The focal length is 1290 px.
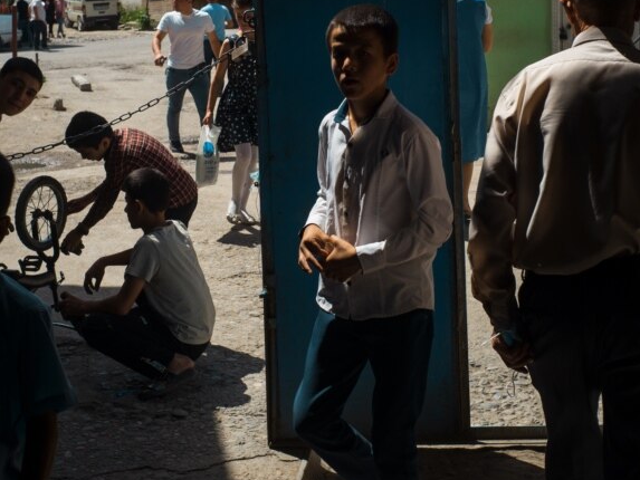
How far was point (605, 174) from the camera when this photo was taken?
299 cm

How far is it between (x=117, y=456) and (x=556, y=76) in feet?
9.85

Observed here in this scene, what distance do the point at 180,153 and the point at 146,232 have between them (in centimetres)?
762

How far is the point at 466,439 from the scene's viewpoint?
5.22 metres

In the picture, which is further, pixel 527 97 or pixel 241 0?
pixel 241 0

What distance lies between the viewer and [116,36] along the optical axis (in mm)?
40774

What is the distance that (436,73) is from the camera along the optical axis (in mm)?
4919

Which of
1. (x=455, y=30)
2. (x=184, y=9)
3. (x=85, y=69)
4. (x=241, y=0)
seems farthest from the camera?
(x=85, y=69)

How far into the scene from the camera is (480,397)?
6097 millimetres

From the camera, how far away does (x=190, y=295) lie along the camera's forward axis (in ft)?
20.2

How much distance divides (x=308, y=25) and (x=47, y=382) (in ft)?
8.80

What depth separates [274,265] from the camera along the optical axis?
515 centimetres

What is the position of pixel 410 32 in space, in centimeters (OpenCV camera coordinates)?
(35, -79, 492)

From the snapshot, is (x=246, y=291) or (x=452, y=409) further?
(x=246, y=291)

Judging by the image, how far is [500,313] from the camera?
311 centimetres

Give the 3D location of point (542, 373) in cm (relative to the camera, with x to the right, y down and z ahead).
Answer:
(54, 32, 311)

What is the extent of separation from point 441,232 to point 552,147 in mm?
706

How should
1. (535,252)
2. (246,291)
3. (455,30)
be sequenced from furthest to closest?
(246,291), (455,30), (535,252)

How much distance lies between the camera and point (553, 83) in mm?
3039

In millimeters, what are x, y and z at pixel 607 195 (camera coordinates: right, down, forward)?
(667, -102, 2983)

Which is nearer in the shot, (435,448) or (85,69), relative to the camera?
(435,448)

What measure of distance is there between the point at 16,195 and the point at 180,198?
5402 mm

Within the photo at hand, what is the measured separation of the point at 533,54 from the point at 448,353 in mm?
11867
